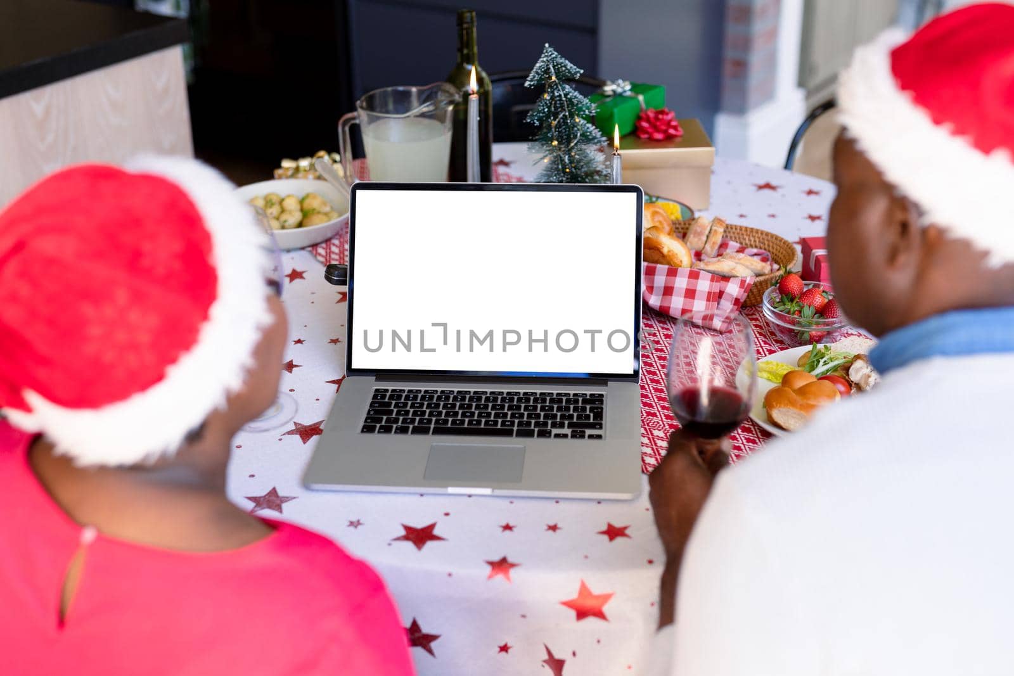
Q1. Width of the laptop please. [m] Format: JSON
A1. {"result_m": 0.38}

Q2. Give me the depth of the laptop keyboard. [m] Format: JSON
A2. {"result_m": 1.61}

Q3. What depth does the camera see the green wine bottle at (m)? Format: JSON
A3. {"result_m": 2.07}

